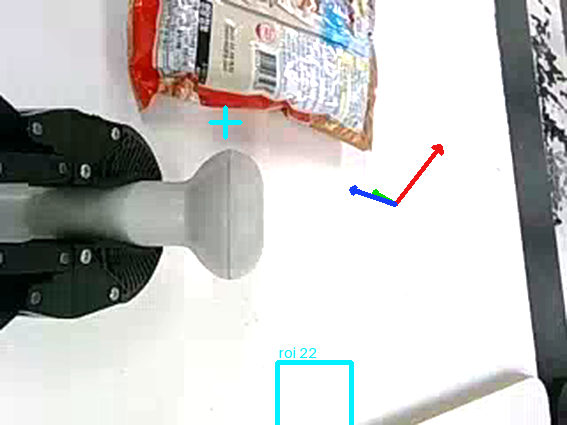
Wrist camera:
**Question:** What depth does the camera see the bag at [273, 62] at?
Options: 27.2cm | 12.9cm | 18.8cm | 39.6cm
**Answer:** 27.2cm

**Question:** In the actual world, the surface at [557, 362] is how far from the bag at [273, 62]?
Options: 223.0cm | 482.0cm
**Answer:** 223.0cm

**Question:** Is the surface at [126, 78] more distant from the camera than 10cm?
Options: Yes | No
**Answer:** Yes

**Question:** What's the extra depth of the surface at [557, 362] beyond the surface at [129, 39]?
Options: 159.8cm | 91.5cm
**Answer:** 159.8cm

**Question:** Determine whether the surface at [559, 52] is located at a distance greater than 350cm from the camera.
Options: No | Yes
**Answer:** No

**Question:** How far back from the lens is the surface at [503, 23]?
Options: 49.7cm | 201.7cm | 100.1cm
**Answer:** 201.7cm

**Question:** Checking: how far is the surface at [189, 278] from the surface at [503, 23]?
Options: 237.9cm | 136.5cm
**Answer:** 237.9cm

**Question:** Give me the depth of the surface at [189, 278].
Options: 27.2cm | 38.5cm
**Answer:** 27.2cm

